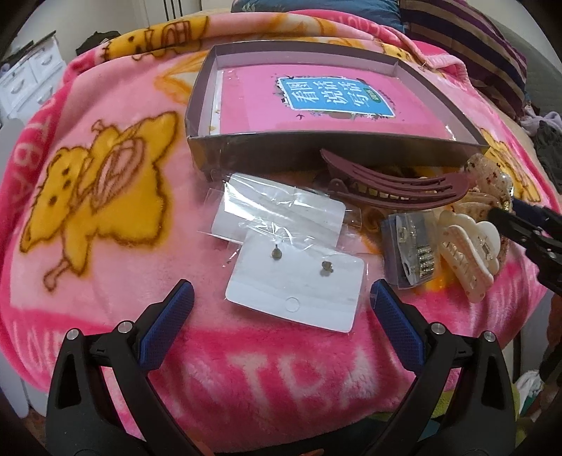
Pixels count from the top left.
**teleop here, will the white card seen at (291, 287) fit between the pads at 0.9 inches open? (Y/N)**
N.

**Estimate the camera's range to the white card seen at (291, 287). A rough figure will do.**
About 4 inches.

